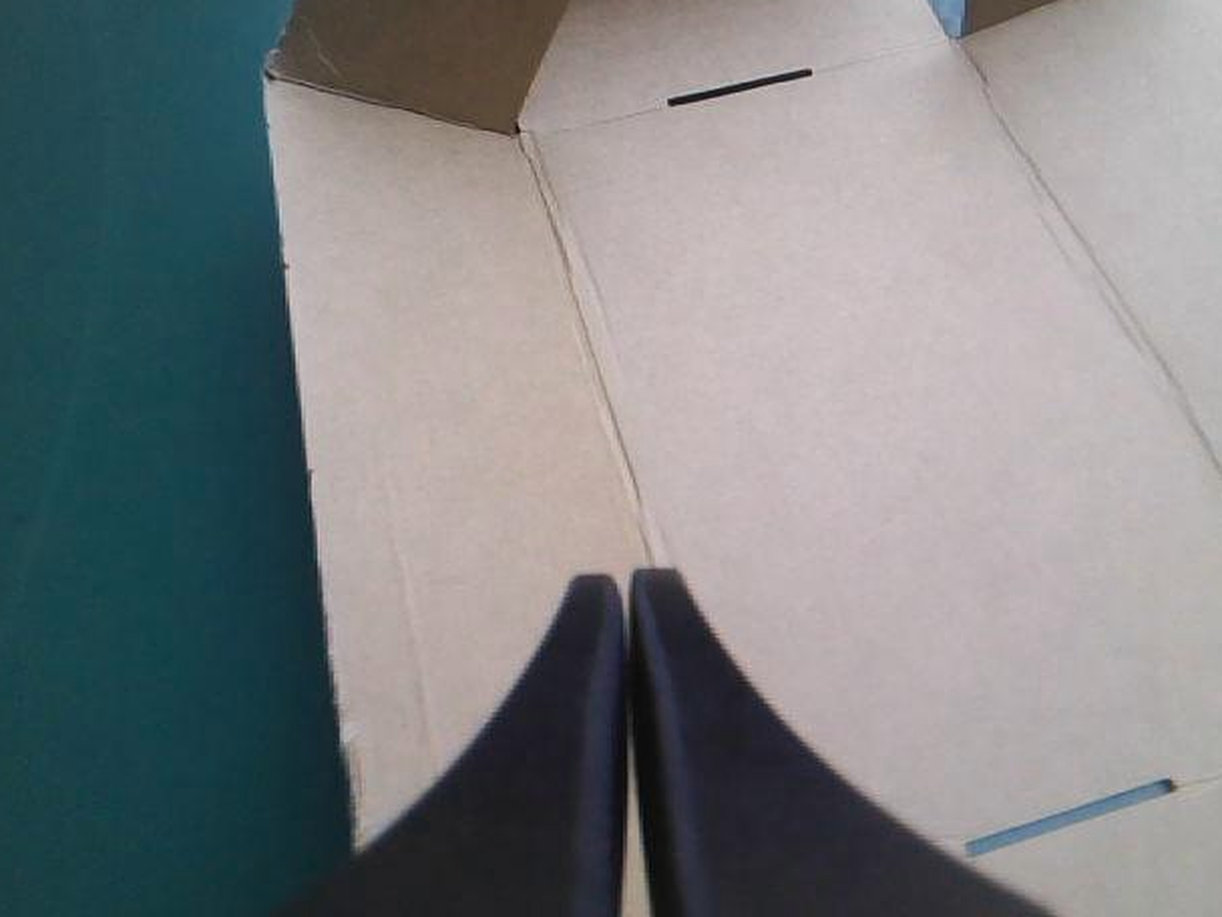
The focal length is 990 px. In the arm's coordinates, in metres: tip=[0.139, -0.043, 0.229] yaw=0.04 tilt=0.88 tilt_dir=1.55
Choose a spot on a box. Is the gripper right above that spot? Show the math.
Box: at (845, 375)
Spot straight below the gripper: (584, 813)
Gap right in the picture: about 0.088 m
Gap up in the picture: about 0.134 m
Picture right, in the arm's axes = (cos(yaw), sin(yaw)) = (cos(0.04), sin(0.04)) = (0.999, 0.040)
Picture up, in the arm's axes = (-sin(yaw), cos(yaw)) = (-0.040, 0.999)
Move = gap right * picture right + gap up * picture up = 0.088 * (0.999, 0.040) + 0.134 * (-0.040, 0.999) = (0.083, 0.137) m
Goal = tip + move = (0.139, -0.043) + (0.083, 0.137) = (0.222, 0.094) m
Distance to move = sqrt(0.083^2 + 0.137^2) = 0.160 m
Lined up (within 0.02 m)? 0.160 >= 0.02, so no
